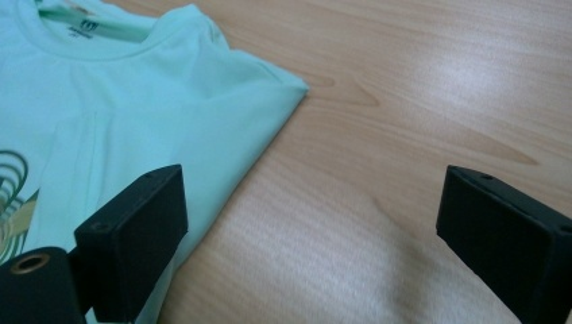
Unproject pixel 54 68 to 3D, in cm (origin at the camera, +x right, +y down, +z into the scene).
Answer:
(-12.8, -5.2, 16.1)

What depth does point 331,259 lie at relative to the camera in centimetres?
10.7

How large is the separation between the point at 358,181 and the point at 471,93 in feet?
0.264

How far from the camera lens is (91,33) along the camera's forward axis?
0.179 m

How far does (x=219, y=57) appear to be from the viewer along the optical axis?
0.492ft

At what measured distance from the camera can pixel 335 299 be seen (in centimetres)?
10.1

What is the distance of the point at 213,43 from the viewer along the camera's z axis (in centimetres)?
15.6

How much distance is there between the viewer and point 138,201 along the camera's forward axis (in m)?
0.069

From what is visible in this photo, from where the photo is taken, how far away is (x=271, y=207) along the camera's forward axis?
0.389 ft

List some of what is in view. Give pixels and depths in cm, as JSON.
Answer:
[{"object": "shirt", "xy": [135, 101], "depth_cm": 14.7}]

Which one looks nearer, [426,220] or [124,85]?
[426,220]

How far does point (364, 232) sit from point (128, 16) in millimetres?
191

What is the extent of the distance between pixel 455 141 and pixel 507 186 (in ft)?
0.212

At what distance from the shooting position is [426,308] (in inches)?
3.87

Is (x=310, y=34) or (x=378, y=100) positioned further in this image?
(x=310, y=34)

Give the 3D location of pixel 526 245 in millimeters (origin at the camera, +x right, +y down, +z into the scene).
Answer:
(52, 18, 62)

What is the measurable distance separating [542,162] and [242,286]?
13.6 centimetres

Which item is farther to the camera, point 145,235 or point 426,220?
point 426,220
